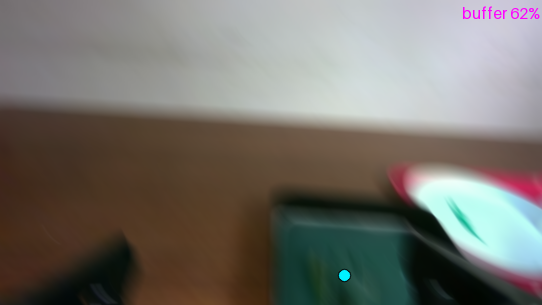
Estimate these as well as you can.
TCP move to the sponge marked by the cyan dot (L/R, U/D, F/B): 73 mm to the right, 158 mm down and 121 mm forward.
